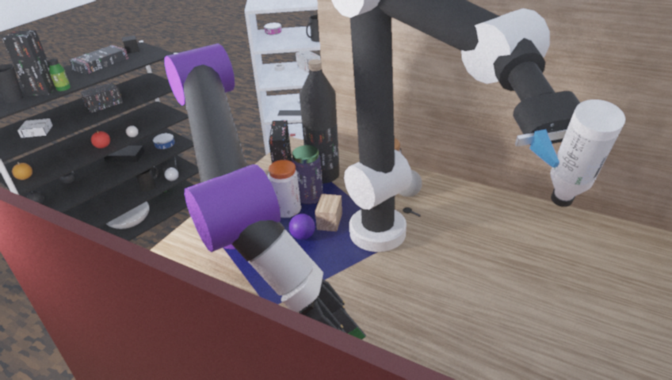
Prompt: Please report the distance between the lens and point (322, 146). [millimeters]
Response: Around 1244 millimeters

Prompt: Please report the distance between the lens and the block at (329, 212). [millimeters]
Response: Around 1123 millimeters

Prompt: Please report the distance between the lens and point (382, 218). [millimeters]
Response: Around 1065 millimeters

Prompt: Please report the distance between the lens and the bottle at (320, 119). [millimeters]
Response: Around 1200 millimeters

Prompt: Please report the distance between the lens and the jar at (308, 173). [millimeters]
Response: Around 1179 millimeters

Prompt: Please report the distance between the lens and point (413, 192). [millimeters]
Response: Around 1212 millimeters

